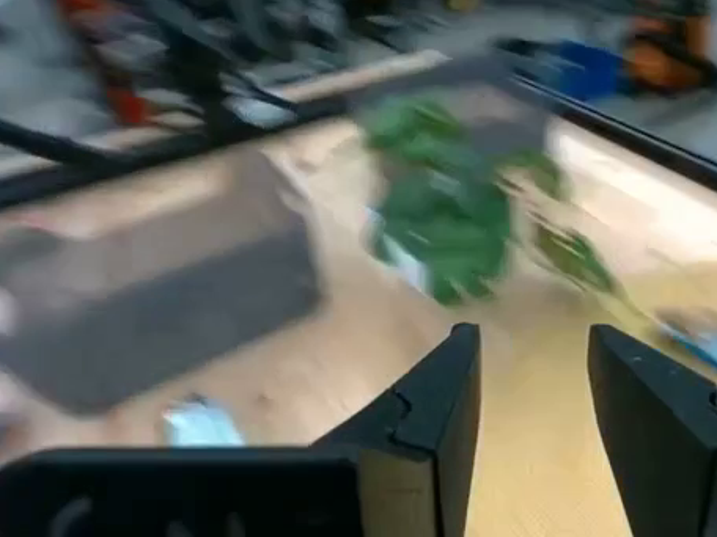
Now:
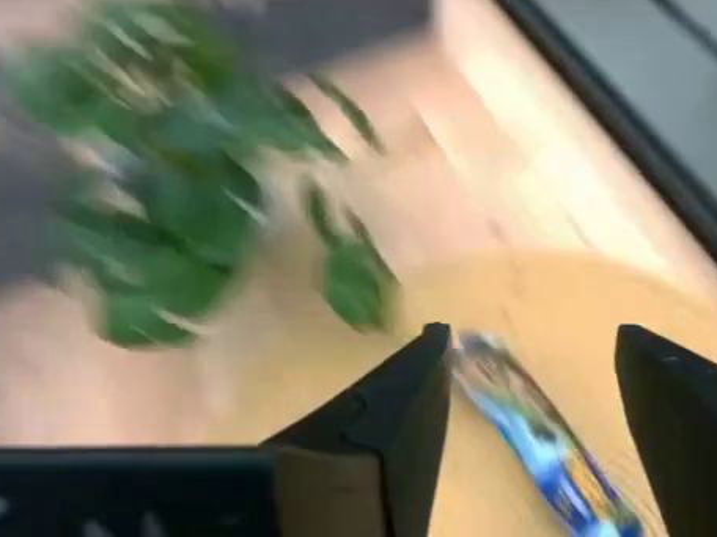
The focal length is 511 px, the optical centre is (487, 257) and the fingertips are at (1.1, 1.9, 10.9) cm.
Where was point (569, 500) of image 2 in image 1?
out of view
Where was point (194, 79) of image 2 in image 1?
[450, 136]
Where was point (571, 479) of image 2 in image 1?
out of view
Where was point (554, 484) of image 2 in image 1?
out of view
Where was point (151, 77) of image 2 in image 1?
[434, 132]
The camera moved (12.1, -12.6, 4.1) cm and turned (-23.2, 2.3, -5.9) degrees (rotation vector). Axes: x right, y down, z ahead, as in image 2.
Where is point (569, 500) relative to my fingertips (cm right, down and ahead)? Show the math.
Same point in image 1: out of view, so can't triangulate
Depth ≈ 22.4 cm
Right of the camera = (x - centre x) · depth / focal length = (569 - 487) · 22.4 / 511 = 3.6 cm
Down from the camera = (y - centre y) · depth / focal length = (500 - 257) · 22.4 / 511 = 10.7 cm
From the fingertips = (right, down, depth) - fingertips = (3.6, 10.7, 22.4) - (1.1, 1.9, 10.9) = (2.5, 8.8, 11.5) cm
Between the fingers? no
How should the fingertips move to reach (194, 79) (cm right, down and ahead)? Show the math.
Same point in image 1: (450, 136)
Lens distortion: small
Corrected for the turn = (450, 136) rotated by (23.2, -2.3, 5.9) degrees = (447, -128)
Parallax in x = 447 - 194 = 253 px
Pixels from centre = 447 - 487 = -40 px
Depth = (focal length · move right - pixels from centre · move ahead) / parallax = (511 · 12.1 - (-40) · 4.1) / 253 = (6183.1 - (-164)) / 253 = 6347.1 / 253 = 25.1 cm
Right of the camera ≈ -14.6 cm
Down from the camera ≈ -8.9 cm
From the fingertips = (right, down, depth) - fingertips = (-14.6, -8.9, 25.1) - (1.1, 1.9, 10.9) = (-15.7, -10.8, 14.2) cm
Between the fingers? no
